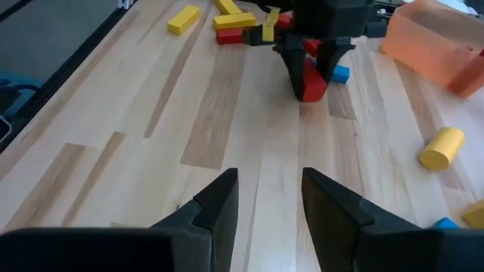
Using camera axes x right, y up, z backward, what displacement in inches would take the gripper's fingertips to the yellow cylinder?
[8.7, -0.1, -7.2]
